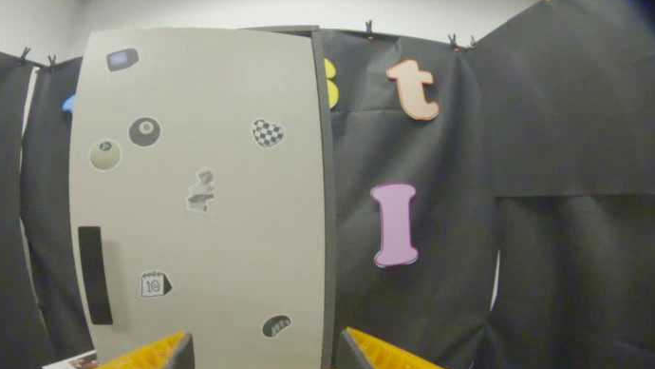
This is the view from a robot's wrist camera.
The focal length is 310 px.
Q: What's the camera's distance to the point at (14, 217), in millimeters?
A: 654 mm
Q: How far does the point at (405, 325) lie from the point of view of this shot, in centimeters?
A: 100.4 cm
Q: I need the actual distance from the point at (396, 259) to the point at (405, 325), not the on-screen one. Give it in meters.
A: 0.303 m
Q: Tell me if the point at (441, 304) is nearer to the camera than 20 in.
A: No
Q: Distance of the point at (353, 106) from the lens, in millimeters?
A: 1090 mm
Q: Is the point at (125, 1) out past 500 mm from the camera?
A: Yes
